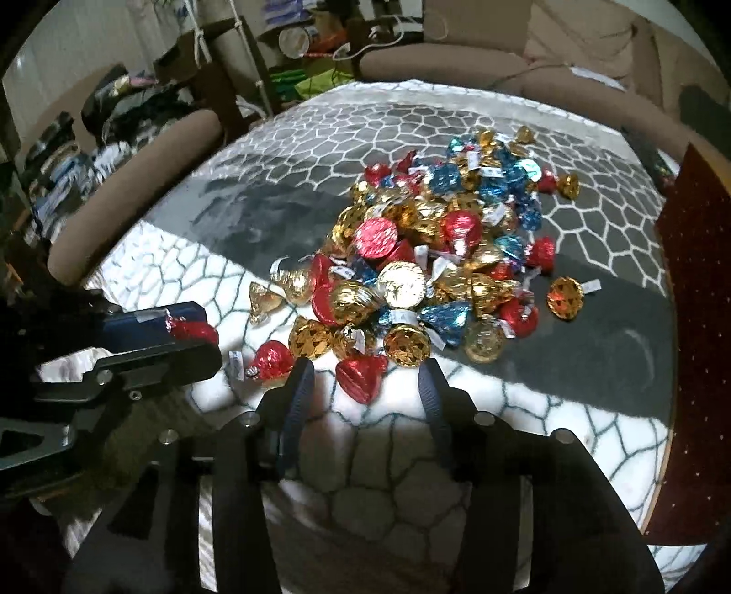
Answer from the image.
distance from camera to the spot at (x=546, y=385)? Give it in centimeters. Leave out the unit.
10.9
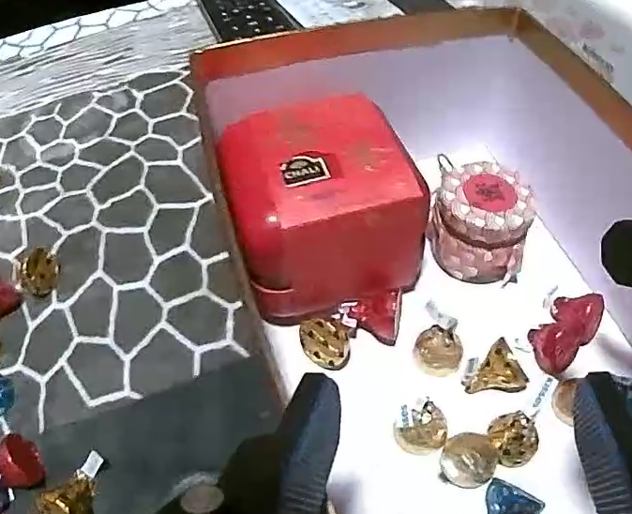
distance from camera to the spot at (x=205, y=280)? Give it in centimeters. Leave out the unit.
27.4
